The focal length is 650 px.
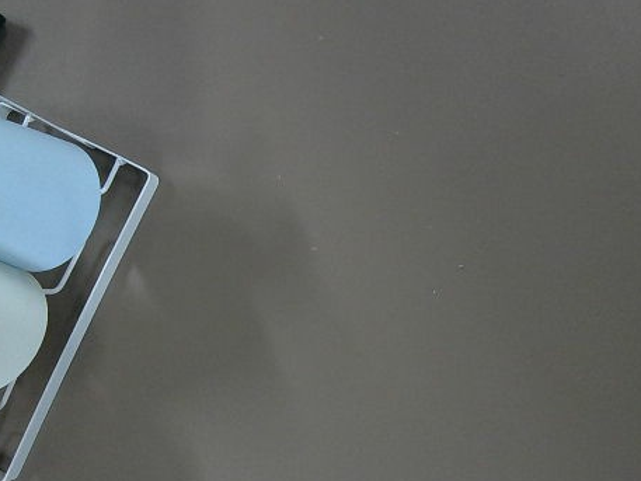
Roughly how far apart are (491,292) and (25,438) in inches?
12.24

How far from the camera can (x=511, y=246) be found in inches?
15.45

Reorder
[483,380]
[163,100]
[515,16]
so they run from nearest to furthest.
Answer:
1. [483,380]
2. [515,16]
3. [163,100]

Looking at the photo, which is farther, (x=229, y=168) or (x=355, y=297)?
(x=229, y=168)

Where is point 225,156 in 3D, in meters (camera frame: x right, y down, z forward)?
(-0.063, -0.055, 0.431)

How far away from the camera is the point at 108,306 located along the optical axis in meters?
0.431

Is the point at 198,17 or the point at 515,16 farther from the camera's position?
the point at 198,17

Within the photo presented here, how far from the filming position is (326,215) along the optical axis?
414mm

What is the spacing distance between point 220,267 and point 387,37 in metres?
0.182

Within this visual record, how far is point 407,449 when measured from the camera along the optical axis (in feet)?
1.264

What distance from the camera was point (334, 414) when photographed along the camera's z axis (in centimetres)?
39.5

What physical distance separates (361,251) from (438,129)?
8.9 cm

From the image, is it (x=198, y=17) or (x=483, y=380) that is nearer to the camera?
(x=483, y=380)

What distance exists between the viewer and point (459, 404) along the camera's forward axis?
38.4 centimetres

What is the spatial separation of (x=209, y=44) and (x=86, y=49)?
0.092 metres

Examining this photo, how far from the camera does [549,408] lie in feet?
1.233

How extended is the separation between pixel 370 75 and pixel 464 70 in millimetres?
58

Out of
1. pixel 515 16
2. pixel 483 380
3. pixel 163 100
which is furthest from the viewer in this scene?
pixel 163 100

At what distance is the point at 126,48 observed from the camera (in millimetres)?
455

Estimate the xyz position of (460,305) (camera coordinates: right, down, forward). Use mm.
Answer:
(84, 39, 392)

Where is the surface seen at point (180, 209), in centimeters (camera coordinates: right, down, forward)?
(-9.3, -2.0, 43.2)

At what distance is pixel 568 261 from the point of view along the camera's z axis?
15.18 inches

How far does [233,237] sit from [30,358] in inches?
5.63
